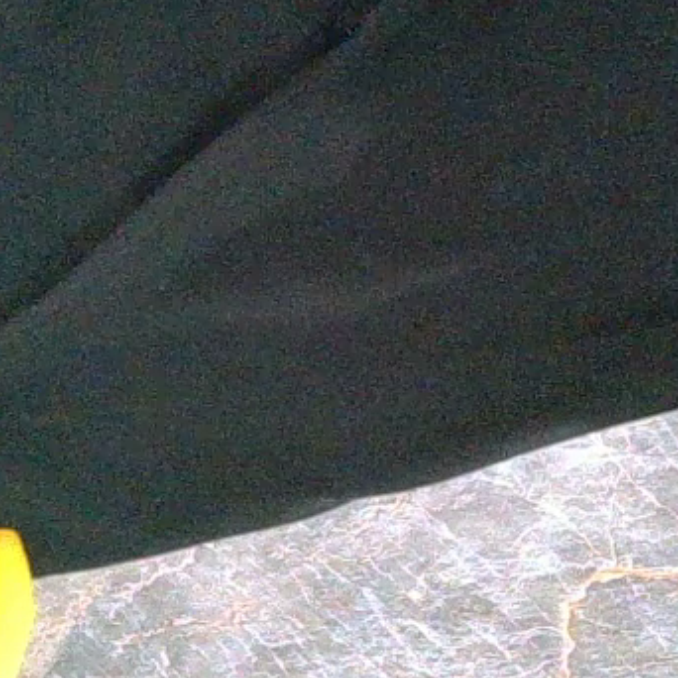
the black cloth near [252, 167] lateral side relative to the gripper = left
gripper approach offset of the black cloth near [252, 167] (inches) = 5.5
